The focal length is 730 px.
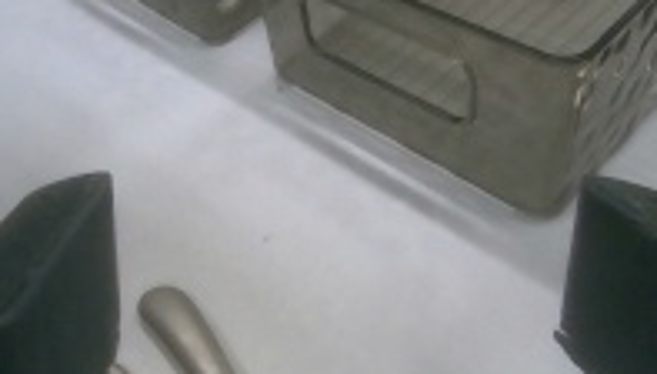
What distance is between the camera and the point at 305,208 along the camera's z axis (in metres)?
0.29

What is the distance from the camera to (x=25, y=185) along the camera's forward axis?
12.52 inches

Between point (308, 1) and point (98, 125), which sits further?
point (98, 125)

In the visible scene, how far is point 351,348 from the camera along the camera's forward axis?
0.815 feet

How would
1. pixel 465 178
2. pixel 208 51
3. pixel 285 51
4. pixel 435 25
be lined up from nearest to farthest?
pixel 435 25 → pixel 465 178 → pixel 285 51 → pixel 208 51

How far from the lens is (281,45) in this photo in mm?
324

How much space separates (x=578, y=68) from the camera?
0.22 m

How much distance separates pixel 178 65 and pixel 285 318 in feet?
0.53

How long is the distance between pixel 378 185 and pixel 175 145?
0.10 m

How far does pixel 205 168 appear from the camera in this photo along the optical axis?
1.024ft

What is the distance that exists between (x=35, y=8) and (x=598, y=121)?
1.057ft

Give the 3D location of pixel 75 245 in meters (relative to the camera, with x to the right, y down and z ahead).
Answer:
(-0.029, 0.007, 0.082)

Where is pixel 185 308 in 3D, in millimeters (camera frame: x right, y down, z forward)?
(-53, 44, 262)

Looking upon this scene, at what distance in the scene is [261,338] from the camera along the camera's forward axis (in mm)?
254

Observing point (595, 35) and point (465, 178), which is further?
point (595, 35)

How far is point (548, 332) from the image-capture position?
24.5cm

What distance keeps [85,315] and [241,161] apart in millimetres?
230

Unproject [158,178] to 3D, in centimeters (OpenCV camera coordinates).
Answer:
(-7.5, -0.4, 31.2)

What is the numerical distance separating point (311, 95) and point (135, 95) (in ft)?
0.29

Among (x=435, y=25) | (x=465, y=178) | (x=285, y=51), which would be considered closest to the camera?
(x=435, y=25)

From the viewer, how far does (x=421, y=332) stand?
25.0cm

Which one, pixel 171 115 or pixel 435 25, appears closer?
pixel 435 25
